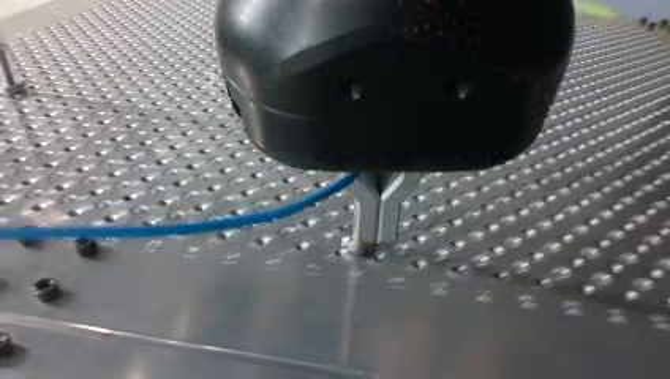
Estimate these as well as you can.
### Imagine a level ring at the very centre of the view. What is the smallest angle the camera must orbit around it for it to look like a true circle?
approx. 57 degrees

